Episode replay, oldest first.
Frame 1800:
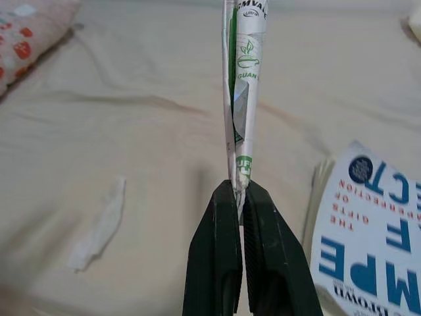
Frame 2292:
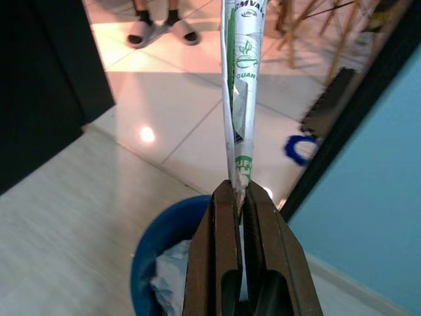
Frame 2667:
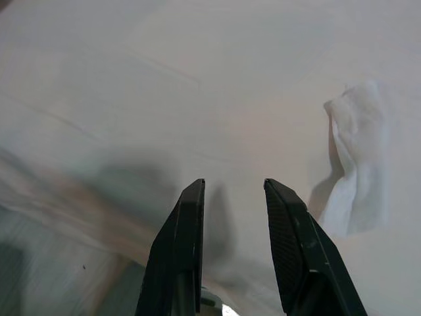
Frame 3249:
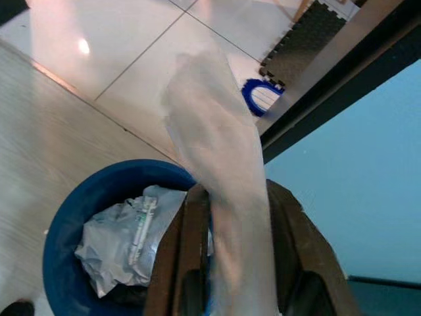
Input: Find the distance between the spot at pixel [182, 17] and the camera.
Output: Around 39.2 inches.
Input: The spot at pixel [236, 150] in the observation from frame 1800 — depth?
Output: Around 3.9 inches.
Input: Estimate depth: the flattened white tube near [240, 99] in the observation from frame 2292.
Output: Around 4.0 inches.
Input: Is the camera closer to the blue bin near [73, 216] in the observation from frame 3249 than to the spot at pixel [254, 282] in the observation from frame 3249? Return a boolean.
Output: False
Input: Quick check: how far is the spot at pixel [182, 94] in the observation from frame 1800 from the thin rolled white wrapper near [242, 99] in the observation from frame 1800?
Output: Around 17.1 inches.
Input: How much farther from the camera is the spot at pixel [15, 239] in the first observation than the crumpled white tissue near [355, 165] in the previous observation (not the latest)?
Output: 6.5 inches.
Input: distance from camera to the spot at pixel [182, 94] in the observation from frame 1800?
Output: Around 20.8 inches.
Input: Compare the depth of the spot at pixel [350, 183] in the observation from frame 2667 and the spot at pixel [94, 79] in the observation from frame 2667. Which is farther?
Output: The spot at pixel [94, 79] in the observation from frame 2667.
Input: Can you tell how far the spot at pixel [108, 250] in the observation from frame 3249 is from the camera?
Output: Around 20.2 inches.
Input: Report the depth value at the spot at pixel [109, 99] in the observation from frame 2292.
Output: Around 43.4 inches.
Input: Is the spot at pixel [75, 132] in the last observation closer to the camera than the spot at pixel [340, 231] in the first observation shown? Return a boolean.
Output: False
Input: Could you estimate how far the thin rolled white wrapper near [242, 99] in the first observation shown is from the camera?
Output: Around 4.3 inches.
